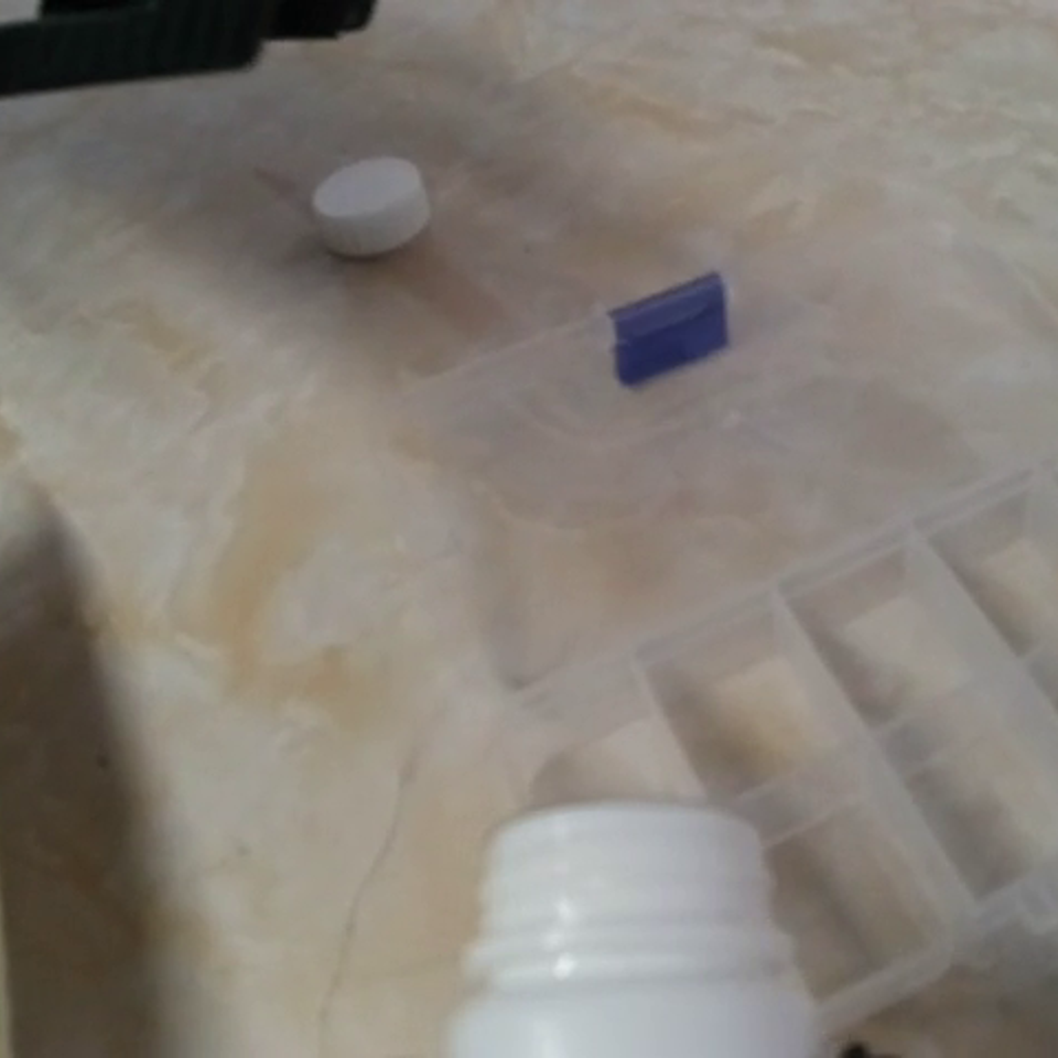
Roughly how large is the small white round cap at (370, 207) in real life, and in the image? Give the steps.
Physical size ≈ 2.9 cm
Edge pixels: (317, 225), (424, 190)
Size in pixels = sqrt((424 - 317)^2 + (225 - 190)^2) = 113 px
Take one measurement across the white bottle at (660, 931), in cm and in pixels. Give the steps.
Physical size ≈ 2.5 cm
Edge pixels: (481, 931), (779, 931)
Size in pixels = 779 - 481 = 298 px
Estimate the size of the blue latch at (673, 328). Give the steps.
Physical size ≈ 2.4 cm
Edge pixels: (615, 351), (726, 309)
Size in pixels = sqrt((726 - 615)^2 + (351 - 309)^2) = 119 px
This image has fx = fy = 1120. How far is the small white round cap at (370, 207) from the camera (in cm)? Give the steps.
Depth = focal length * physical size / size in pixels = 1120 * 2.9 / 113 = 28.7 cm
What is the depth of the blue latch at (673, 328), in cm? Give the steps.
Depth = focal length * physical size / size in pixels = 1120 * 2.4 / 119 = 22.6 cm
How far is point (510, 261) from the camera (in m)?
0.274
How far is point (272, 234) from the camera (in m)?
0.303
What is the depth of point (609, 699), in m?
0.191
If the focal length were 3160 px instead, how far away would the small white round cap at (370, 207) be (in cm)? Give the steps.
Depth = focal length * physical size / size in pixels = 3160 * 2.9 / 113 = 81.1 cm
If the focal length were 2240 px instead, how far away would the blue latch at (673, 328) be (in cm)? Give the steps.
Depth = focal length * physical size / size in pixels = 2240 * 2.4 / 119 = 45.2 cm
